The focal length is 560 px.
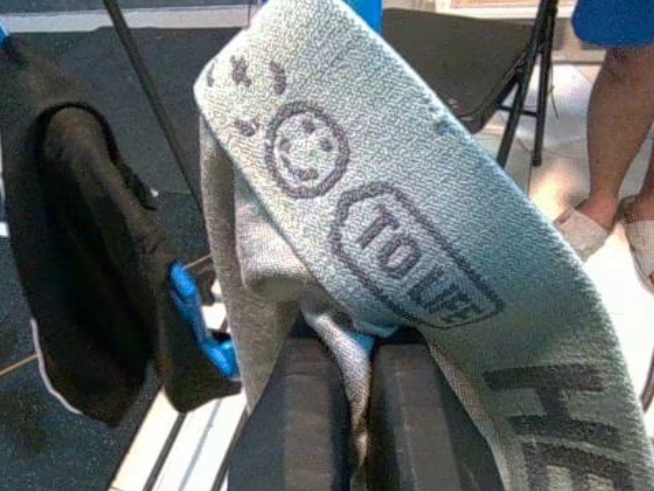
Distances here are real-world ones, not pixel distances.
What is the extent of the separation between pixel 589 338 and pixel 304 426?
3.8 cm

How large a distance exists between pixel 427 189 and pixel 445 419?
2.9cm

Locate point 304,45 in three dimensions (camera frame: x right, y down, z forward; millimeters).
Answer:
(-3, -27, 75)

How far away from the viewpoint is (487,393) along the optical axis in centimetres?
8.5

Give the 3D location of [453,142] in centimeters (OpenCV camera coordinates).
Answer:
(1.6, -1.3, 7.1)

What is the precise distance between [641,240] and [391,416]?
1199 millimetres

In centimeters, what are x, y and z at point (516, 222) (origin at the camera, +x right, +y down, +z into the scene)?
(2.4, -0.3, 7.3)

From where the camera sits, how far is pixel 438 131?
70 millimetres

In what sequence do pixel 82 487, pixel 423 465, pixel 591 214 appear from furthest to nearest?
pixel 591 214 → pixel 82 487 → pixel 423 465

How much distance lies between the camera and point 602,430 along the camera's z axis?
7.7 cm

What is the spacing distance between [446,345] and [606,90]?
1048 millimetres

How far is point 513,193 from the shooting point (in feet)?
0.241

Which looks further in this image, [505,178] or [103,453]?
[103,453]

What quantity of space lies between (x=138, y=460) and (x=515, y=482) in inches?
38.59

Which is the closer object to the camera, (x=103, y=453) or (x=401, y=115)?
(x=401, y=115)

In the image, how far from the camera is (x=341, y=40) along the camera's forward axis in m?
0.073

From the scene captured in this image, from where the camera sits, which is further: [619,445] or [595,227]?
[595,227]

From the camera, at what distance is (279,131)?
0.258ft

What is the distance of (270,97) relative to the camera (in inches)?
3.11

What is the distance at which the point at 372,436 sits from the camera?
0.236ft

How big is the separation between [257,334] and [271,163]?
0.042m

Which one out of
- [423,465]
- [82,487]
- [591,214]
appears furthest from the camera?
[591,214]

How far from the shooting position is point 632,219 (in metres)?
1.145
